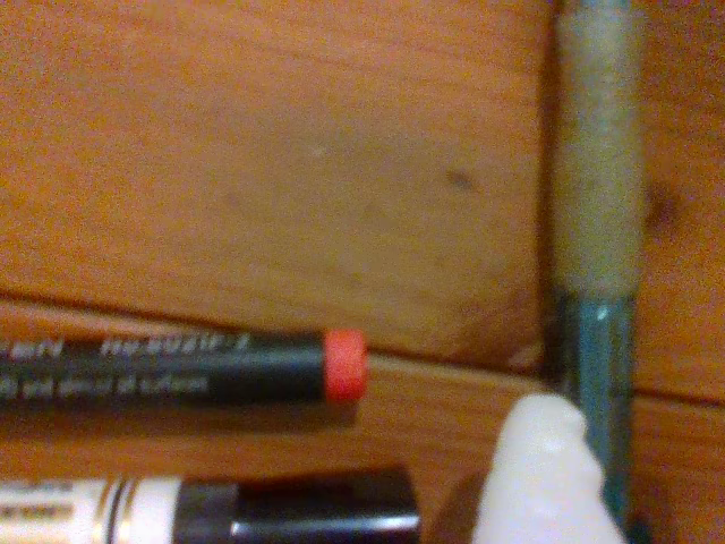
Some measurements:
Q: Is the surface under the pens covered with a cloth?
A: No, it's bare wood.
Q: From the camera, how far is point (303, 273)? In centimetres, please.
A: ~9.5 cm.
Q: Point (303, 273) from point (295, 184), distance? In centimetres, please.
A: ~3.0 cm.
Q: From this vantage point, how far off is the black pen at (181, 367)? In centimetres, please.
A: ~8.3 cm.
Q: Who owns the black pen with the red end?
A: I can't tell from the photo.
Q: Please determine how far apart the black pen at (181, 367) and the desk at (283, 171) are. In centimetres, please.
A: ~6.9 cm.
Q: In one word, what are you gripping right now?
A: Nothing
